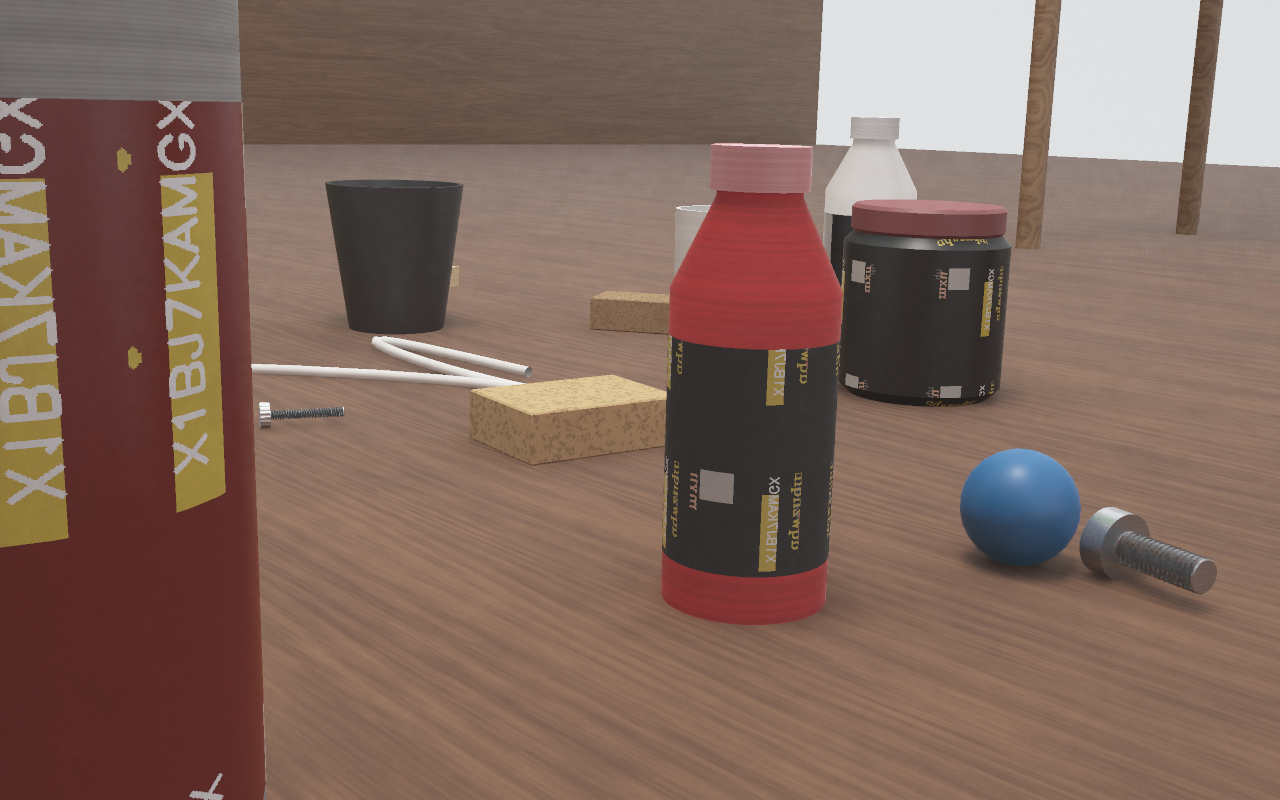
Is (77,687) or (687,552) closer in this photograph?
(77,687)

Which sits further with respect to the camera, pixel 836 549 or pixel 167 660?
pixel 836 549

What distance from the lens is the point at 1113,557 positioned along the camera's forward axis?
452 mm

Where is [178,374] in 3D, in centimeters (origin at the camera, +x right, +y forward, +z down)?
(-6.3, 18.5, -0.3)

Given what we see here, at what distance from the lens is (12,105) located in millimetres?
163

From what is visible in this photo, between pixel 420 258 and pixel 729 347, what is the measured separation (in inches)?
20.73

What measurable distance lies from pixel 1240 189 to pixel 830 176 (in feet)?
2.98

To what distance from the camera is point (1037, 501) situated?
0.45 m

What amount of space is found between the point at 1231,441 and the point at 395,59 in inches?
167.49

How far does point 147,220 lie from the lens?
178mm

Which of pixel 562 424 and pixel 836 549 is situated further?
pixel 562 424

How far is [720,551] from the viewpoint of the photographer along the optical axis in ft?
1.33

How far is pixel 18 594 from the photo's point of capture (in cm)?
17.4

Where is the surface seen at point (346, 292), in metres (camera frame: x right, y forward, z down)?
(-0.194, 0.903, -0.071)

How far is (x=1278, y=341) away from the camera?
0.96m

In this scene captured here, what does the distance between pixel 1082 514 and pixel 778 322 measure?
0.671 ft

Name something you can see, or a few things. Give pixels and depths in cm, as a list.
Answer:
- box [630,312]: 92.5 cm

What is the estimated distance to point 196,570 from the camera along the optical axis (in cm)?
19.3
